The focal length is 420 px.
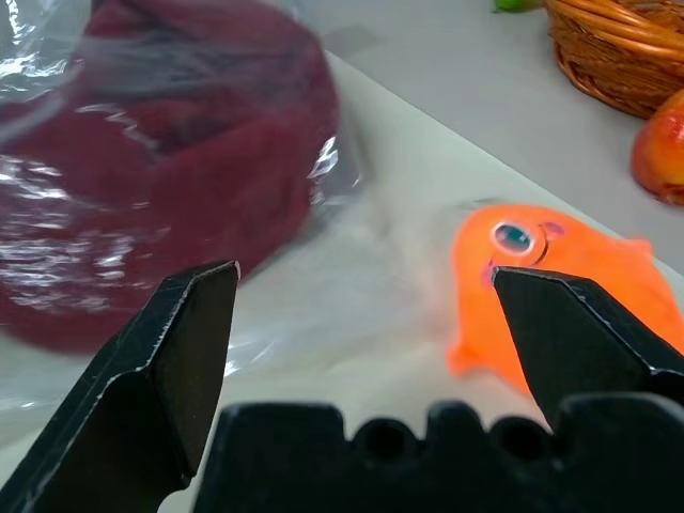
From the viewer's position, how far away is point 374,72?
347 millimetres

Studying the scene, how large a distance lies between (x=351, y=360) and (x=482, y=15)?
392 mm

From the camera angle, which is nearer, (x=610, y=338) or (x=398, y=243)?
(x=610, y=338)

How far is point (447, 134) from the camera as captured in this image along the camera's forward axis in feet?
0.970

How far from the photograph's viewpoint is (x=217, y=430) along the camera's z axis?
0.164ft

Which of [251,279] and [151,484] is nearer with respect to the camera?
[151,484]

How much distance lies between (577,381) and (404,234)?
0.169 metres

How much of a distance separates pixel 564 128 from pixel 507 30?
0.155 meters

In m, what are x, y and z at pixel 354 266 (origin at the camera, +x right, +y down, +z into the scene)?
(0.009, 0.006, 0.224)

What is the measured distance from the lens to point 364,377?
185 mm

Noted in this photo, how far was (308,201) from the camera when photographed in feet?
0.805

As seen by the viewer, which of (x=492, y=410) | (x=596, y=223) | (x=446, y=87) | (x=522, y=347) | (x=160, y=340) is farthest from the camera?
(x=446, y=87)

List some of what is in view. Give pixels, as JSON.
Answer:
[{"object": "cap", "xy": [161, 160]}]

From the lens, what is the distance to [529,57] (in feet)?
1.206

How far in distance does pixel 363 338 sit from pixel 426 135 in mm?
164

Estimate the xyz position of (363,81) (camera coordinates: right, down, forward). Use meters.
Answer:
(0.021, -0.137, 0.333)

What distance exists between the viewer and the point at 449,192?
25.9 centimetres

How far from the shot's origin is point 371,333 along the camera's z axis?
0.199 m
